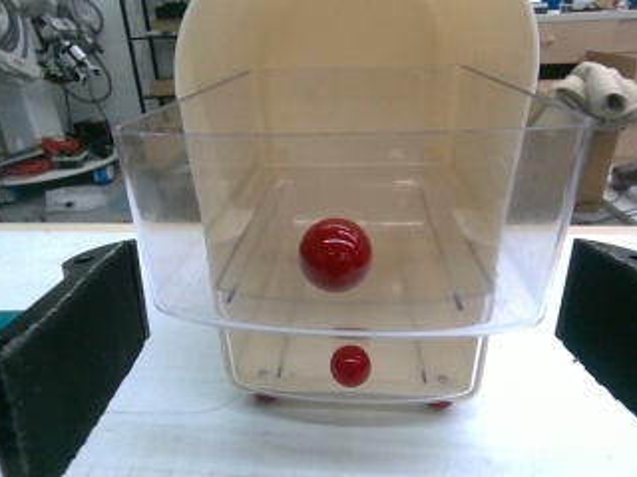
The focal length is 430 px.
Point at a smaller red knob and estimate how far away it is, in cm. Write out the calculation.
Location: (351, 364)
Edges: (331, 365), (371, 365)
Size in the image = 371 - 331 = 40 px
Real size: about 1.7 cm
Distance = focal length * real size / size in the image = 430 * 1.7 / 40 = 18.3 cm
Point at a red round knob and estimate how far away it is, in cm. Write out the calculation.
Location: (335, 255)
Edges: (299, 255), (371, 255)
Size in the image = 371 - 299 = 72 px
Real size: about 1.6 cm
Distance = focal length * real size / size in the image = 430 * 1.6 / 72 = 9.6 cm
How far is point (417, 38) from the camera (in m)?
0.281
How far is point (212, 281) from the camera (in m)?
0.122
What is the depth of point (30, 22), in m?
2.552
